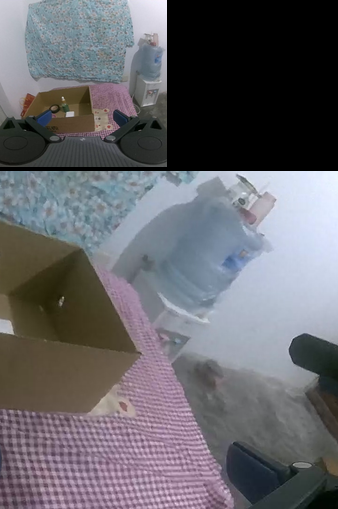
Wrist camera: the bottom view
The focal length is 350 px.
distance from the purple checked tablecloth at [94, 464] to the open cardboard box at [38, 370] = 12.6 cm
depth to the open cardboard box at [38, 370] = 31.1 cm
range to the purple checked tablecloth at [94, 464] = 36.2 cm
the surface at [276, 398] minus the surface at [82, 312] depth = 183.7 cm
the surface at [229, 338] distance from viewpoint = 184.9 cm
